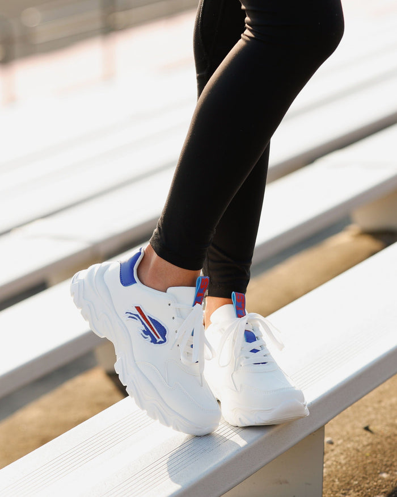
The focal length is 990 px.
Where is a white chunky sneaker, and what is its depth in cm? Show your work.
Position in the image: (152, 341)
Edges: (101, 264), (210, 431)
Span in pixels = sqrt((210 - 101)**2 + (431 - 264)**2) = 199 px
Actual span ~ 25.9 cm
Depth = focal length * actual span / span in pixels = 990 * 25.9 / 199 = 128.8 cm
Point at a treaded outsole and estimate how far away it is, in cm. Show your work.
Position in the image: (119, 364)
Edges: (72, 279), (193, 434)
Span in pixels = sqrt((193 - 72)**2 + (434 - 279)**2) = 197 px
Actual span ~ 25.6 cm
Depth = focal length * actual span / span in pixels = 990 * 25.6 / 197 = 128.6 cm
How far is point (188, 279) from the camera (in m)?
1.272
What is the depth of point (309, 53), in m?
1.178
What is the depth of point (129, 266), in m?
1.320
